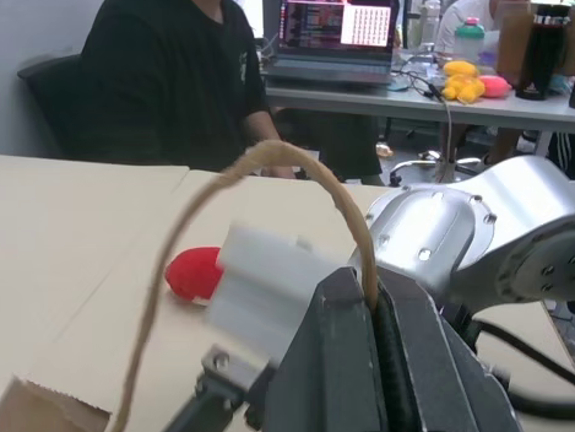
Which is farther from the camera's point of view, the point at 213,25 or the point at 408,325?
the point at 213,25

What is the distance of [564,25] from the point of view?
114.2 cm

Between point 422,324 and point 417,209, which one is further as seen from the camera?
point 417,209

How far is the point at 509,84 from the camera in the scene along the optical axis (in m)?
1.250

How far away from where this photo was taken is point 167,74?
36.28 inches

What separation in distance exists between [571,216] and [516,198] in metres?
0.023

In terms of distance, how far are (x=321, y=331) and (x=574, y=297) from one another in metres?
0.212

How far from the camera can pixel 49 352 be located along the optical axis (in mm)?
387

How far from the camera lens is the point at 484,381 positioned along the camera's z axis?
0.206 feet

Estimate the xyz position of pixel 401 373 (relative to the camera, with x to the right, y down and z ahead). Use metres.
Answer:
(0.015, 0.021, 0.063)

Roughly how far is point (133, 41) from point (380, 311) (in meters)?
0.925

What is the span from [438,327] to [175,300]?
1.337 ft

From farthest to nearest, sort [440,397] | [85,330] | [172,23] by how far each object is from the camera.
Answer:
[172,23]
[85,330]
[440,397]

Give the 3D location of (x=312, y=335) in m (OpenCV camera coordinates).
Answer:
(0.004, 0.018, 0.071)

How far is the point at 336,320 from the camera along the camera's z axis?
0.071 metres

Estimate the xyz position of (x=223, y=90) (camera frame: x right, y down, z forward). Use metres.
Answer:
(-0.128, -0.253, 0.995)

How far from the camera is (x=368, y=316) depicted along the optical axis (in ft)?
0.238

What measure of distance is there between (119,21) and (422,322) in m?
0.948

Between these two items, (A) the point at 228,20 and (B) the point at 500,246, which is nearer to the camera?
(B) the point at 500,246

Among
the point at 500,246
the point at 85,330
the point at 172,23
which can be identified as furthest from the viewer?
the point at 172,23

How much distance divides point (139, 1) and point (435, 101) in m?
0.691

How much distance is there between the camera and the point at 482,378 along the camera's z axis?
0.206ft

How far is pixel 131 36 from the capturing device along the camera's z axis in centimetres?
89.0
